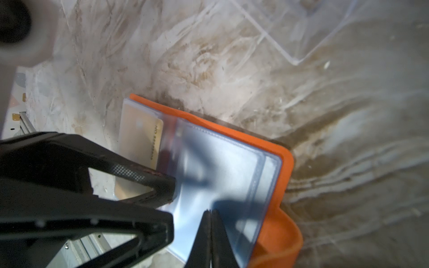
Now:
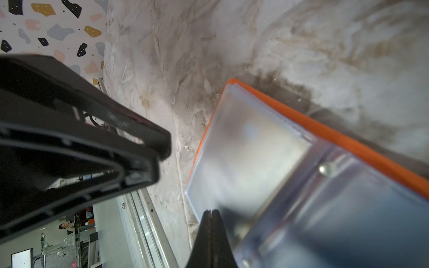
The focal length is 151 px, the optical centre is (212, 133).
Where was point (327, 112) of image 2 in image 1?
[191, 113]
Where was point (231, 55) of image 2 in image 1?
[139, 82]
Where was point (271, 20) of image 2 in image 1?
[157, 58]
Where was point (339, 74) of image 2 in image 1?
[192, 90]
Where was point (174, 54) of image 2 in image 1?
[98, 83]
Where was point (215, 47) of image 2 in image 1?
[128, 76]
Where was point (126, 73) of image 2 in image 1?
[55, 103]
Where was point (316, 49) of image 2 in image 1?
[180, 76]
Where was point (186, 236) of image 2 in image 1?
hidden
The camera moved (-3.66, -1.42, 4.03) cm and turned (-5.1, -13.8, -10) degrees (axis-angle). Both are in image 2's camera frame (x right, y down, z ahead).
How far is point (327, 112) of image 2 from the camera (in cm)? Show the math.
Same point in image 1: (191, 113)
Lens distortion: small
With the camera's turn undone = (191, 113) rotated by (5.1, 13.8, 10) degrees = (232, 99)
Disparity in x = 232 - 327 = -95 px
Pixels from centre = 232 - 212 = 20 px
Depth = (focal length * move right - pixels from centre * move ahead) / disparity = (151 * (-3.66) - 20 * 4.03) / (-95) = (-552.66 - 80.6) / (-95) = -633.26 / (-95) = 6.7 cm
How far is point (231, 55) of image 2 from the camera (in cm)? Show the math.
Same point in image 1: (139, 82)
Lens distortion: small, but non-square pixels can throw off triangulation
Depth: about 10.4 cm
